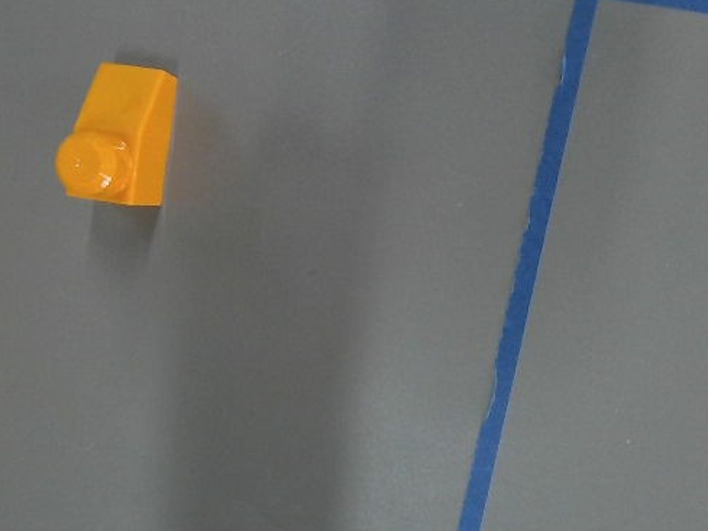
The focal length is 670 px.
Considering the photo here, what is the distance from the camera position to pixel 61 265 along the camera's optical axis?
1.078 feet

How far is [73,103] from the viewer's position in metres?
0.321

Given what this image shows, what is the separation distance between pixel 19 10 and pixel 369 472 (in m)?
0.285

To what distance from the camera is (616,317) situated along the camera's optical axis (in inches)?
12.41

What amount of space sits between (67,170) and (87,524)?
7.34 inches

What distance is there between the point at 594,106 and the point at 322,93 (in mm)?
124

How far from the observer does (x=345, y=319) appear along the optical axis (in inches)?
12.70

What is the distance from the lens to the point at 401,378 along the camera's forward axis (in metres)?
0.324

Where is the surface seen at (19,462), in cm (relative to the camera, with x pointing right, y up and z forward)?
(-17.2, -10.2, 33.9)

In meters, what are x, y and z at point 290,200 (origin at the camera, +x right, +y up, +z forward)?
(-0.031, 0.031, 0.319)

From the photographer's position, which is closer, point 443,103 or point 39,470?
point 443,103

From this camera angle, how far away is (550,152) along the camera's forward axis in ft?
1.016

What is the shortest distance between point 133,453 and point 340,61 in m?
0.219

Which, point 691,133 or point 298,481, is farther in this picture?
point 298,481

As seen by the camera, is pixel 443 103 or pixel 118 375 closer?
pixel 443 103

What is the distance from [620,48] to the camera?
30.4 centimetres

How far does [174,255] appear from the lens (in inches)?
12.79

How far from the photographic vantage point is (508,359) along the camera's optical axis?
0.320m

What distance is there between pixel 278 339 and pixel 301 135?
99mm

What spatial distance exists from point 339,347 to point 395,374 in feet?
0.097

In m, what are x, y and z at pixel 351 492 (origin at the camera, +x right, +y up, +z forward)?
(-0.002, -0.111, 0.330)
